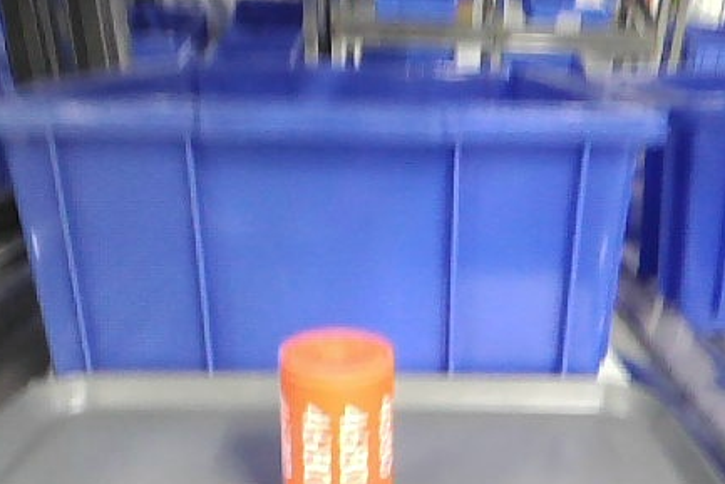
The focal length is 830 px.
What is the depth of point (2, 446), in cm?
41.2
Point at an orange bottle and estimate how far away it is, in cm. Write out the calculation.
Location: (337, 372)
Edge pixels: (282, 439), (392, 439)
Size in pixels = 392 − 282 = 110 px
True size ≈ 4.5 cm
Distance = focal length × true size ÷ size in pixels = 830 × 4.5 ÷ 110 = 34.0 cm
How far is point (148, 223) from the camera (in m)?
0.451
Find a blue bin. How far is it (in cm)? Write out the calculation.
Location: (221, 210)
Edge pixels: (22, 218), (623, 220)
Size in pixels = √((623 − 22)² + (220 − 218)²) = 601 px
True size ≈ 32.4 cm
Distance = focal length × true size ÷ size in pixels = 830 × 32.4 ÷ 601 = 44.7 cm
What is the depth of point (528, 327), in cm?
48.3
